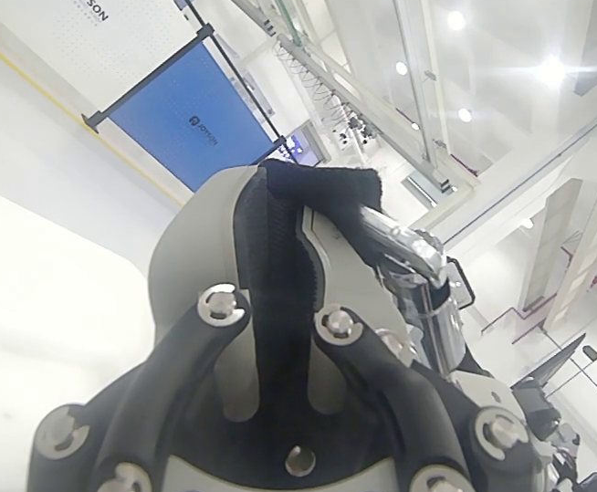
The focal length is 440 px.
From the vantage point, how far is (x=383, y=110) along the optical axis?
622.3 cm

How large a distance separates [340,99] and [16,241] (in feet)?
20.554

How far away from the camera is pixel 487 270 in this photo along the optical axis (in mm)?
7027

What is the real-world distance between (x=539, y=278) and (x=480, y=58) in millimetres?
3613

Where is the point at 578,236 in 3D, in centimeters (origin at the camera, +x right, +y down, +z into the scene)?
(378.5, -11.9, 593.9)

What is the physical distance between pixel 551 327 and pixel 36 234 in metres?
8.059

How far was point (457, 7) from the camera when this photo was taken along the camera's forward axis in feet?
14.883

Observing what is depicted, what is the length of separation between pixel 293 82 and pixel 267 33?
82.4cm

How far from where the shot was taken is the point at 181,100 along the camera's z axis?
310.6cm

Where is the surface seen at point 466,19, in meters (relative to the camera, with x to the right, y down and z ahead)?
(1.810, -2.431, 4.542)

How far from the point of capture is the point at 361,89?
20.662 feet

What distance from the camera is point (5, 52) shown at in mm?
2607

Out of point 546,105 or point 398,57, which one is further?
point 398,57

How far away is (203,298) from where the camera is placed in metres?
0.092

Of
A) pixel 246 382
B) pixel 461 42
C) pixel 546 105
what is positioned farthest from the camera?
pixel 461 42

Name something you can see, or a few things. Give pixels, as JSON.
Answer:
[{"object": "lock", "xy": [414, 263]}]

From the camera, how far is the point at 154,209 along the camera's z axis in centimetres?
336.7

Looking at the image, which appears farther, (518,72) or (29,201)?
(518,72)
